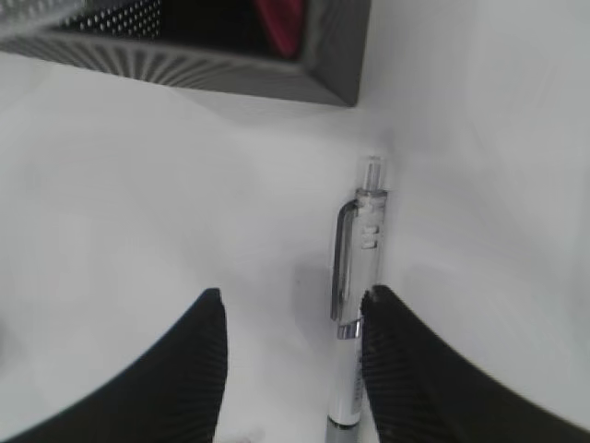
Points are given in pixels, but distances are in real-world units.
distance from point column 463, row 396 to point column 413, row 107 is roughly 0.10 m
The camera sees point column 233, row 312 at a depth of 0.17 m.
From point column 213, row 239 to point column 306, row 109 it is 0.06 m.
Checking point column 166, row 419 against point column 306, row 109, the one with less depth is point column 166, row 419.
Subtracting the depth of point column 463, row 396 from that of point column 166, row 220 gives 0.10 m.
In camera coordinates, point column 213, row 239 has a depth of 0.17 m.
The distance of point column 166, row 419 from point column 166, row 220 is about 0.11 m.
The range from the camera to point column 413, row 107 is 0.15 m.
